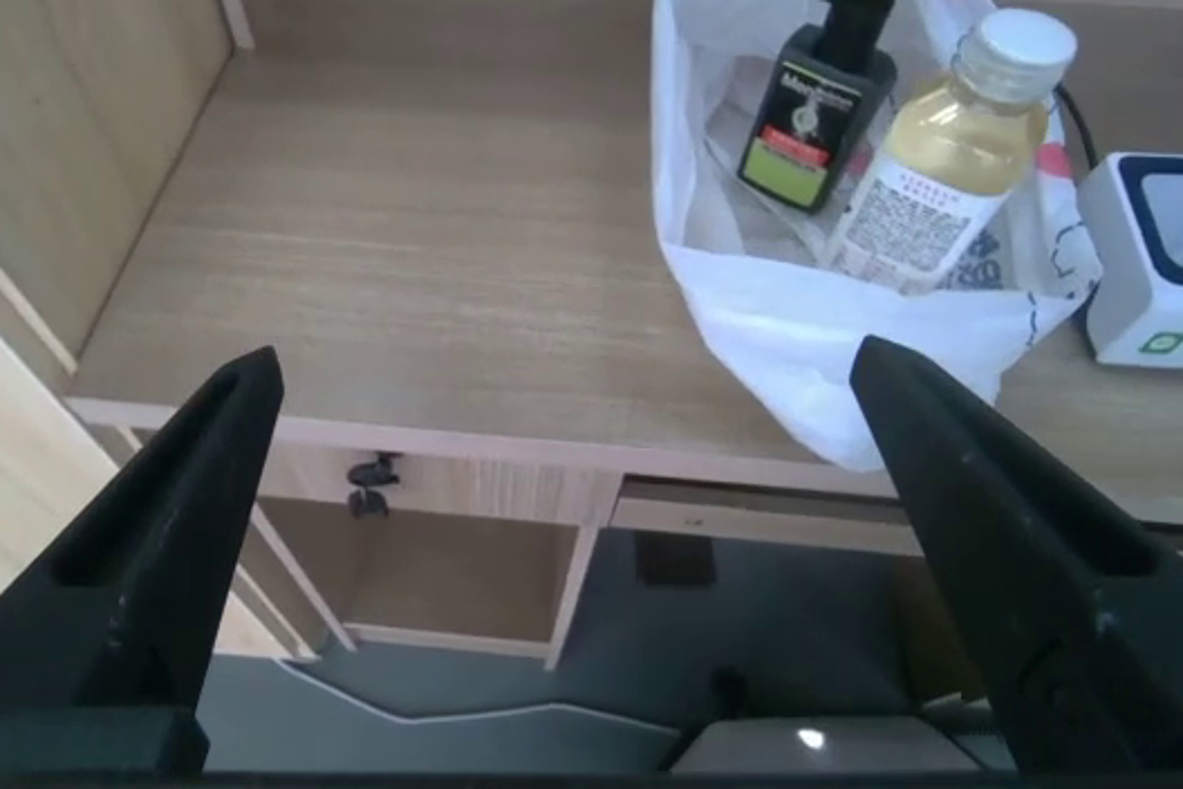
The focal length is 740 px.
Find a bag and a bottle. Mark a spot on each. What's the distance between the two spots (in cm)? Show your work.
Bag: pixel (787, 317), depth ≈ 35.3 cm
Bottle: pixel (951, 164), depth ≈ 32.8 cm
Gap across the image ≈ 9.2 cm
Depth gap = 35.3 − 32.8 = 2.5 cm
Straight-line distance = √(gap across the image² + depth gap²) = √(9.2² + 2.5²) = 9.5 cm
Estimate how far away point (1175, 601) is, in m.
0.076
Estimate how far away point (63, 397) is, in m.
0.424
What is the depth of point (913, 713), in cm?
100.1
